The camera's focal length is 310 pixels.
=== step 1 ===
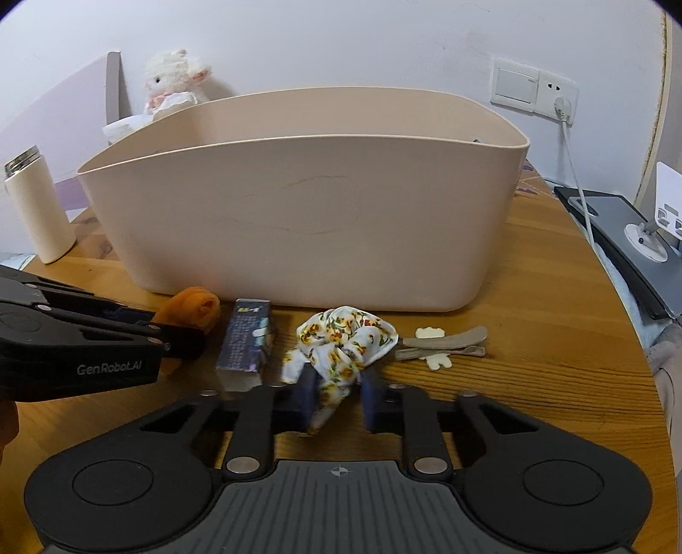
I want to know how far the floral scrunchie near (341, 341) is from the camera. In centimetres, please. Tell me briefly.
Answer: It's roughly 14 cm from the lens.
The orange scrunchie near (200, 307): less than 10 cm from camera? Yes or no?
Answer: No
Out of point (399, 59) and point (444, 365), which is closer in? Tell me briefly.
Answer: It's point (444, 365).
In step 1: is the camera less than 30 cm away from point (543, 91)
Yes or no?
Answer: No
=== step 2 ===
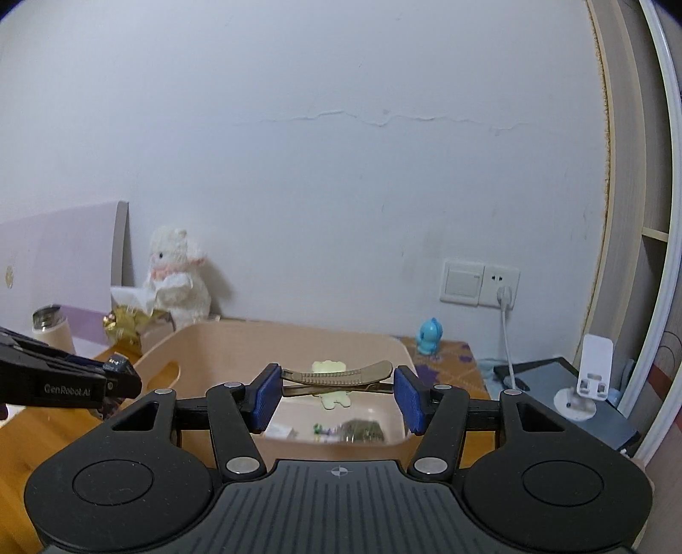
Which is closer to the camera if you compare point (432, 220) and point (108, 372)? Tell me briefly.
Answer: I'd say point (108, 372).
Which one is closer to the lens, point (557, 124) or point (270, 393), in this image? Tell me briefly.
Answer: Point (270, 393) is nearer the lens.
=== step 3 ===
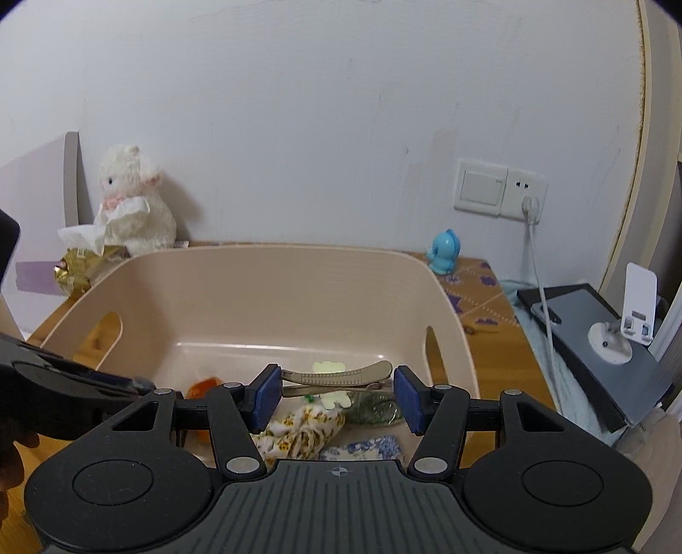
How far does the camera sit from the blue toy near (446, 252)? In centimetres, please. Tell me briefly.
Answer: The depth is 47 cm.
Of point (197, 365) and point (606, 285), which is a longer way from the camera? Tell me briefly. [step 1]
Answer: The more distant is point (606, 285).
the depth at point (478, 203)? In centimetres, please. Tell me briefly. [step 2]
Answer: 58 cm.
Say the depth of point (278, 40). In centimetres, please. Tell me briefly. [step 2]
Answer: I'd estimate 52 cm.
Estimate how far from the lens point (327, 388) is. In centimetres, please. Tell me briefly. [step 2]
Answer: Maybe 14 cm.
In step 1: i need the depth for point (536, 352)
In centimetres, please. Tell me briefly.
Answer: That's 18 cm.
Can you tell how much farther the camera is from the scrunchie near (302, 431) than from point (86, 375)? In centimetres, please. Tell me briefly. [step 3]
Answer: Close to 6 cm.
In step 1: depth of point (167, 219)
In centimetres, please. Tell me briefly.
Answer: It's roughly 16 cm from the lens.
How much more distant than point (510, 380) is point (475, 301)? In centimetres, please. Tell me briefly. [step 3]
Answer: About 13 cm.
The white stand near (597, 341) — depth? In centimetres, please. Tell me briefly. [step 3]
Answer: Depth: 39 cm.
